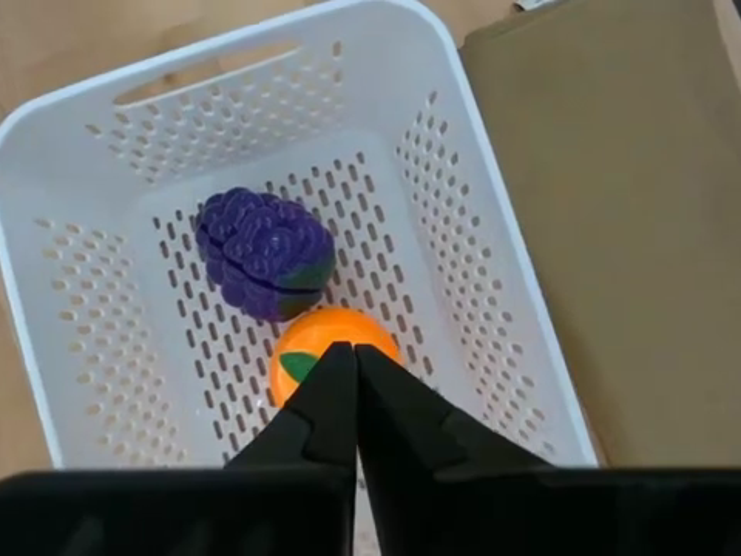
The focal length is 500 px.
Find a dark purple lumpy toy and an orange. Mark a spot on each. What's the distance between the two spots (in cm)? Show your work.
Dark purple lumpy toy: at (266, 241), depth ≈ 18.7 cm
Orange: at (331, 325), depth ≈ 18.5 cm
Offset across the image ≈ 3.9 cm
Depth offset = 18.7 − 18.5 = 0.2 cm
Distance = √(offset across the image² + depth offset²) = √(3.9² + 0.2²) = 3.9 cm
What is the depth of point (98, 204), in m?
0.196
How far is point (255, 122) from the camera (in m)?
0.202
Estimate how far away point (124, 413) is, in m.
0.178
